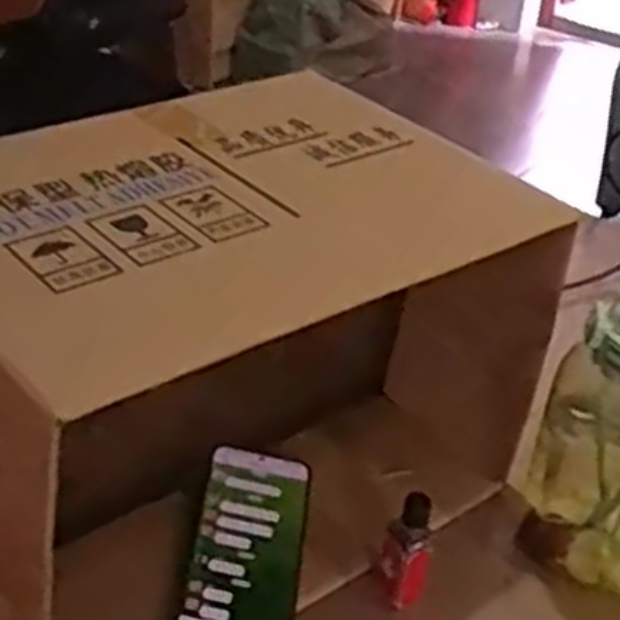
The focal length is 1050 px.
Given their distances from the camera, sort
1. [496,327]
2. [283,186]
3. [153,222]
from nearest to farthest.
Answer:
1. [153,222]
2. [283,186]
3. [496,327]

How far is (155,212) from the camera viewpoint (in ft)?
2.069

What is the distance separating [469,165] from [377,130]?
0.082m

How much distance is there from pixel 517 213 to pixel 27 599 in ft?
1.264

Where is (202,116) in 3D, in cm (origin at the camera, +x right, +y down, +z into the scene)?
(-7.8, -14.0, 75.3)

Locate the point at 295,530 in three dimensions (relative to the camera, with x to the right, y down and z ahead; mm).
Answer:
(-11, 153, 736)

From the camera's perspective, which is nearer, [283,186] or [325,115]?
[283,186]

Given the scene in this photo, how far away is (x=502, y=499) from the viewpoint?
821 mm

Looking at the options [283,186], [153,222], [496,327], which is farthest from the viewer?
[496,327]

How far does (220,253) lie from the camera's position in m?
0.609

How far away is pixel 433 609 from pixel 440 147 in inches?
12.59

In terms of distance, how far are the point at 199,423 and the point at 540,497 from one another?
25.0cm

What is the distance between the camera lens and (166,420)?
717 mm

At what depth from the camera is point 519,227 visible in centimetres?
69.4

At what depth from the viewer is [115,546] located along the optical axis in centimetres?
69.6

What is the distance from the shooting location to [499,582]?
29.28 inches

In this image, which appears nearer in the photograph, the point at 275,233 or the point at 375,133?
the point at 275,233

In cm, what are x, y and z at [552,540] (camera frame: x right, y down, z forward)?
(16.9, 16.1, 75.5)

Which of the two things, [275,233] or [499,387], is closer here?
[275,233]

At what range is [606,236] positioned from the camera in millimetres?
1222

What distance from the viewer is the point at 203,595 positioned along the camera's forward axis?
678 mm

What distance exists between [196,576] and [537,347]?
0.951 feet

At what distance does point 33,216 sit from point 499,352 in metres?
0.349
